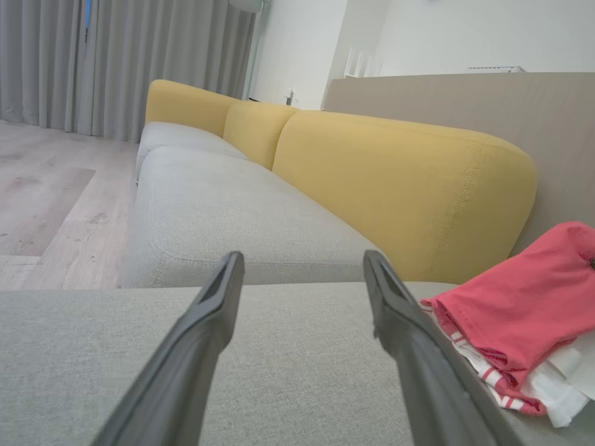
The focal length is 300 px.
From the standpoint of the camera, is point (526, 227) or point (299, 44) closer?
point (526, 227)

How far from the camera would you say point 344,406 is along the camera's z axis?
8.77 inches

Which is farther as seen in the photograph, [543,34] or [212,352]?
[543,34]

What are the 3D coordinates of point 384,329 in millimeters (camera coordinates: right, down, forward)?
(24, 29, 80)

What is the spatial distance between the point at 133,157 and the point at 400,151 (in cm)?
241.1

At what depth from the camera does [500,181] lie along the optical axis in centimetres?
67.3

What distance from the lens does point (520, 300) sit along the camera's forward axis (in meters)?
0.318

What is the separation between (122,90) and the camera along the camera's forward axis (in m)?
2.994

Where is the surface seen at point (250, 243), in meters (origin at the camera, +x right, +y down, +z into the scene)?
(-0.089, 0.038, 0.569)

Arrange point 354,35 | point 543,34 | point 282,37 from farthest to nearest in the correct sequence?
point 282,37 > point 354,35 > point 543,34

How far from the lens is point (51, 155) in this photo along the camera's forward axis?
2.006m

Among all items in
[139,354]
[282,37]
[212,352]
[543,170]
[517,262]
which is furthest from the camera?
[282,37]

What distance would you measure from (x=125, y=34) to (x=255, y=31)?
1249 mm

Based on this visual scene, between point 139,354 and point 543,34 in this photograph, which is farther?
point 543,34

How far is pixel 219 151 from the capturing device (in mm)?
1605

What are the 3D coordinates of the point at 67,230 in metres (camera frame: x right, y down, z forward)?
(-0.871, 0.029, 1.132)

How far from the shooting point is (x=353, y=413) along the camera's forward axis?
0.218m

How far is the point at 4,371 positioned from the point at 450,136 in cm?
85.3

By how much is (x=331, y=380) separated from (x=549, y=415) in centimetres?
21.2

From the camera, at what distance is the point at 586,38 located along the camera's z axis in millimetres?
925

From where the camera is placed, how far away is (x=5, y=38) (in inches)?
98.72

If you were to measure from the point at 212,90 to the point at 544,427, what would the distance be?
3.659 metres

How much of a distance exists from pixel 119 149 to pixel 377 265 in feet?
10.257
